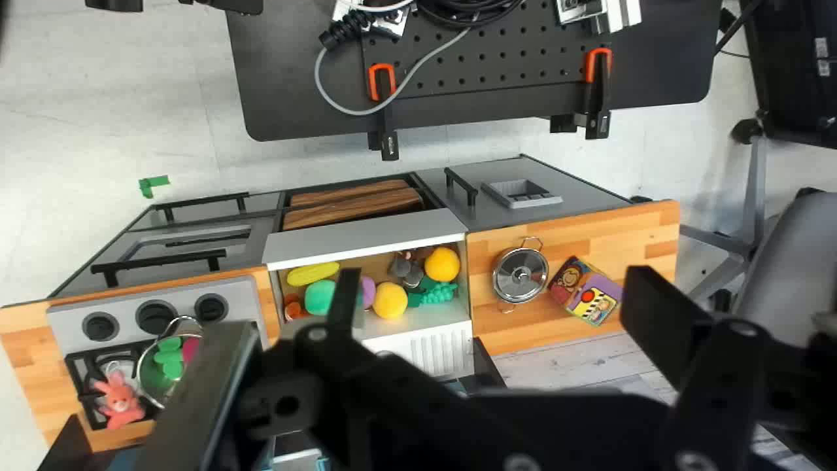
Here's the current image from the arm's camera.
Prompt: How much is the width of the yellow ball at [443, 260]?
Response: 2.3 in.

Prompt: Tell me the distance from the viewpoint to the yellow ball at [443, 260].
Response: 33.2 in.

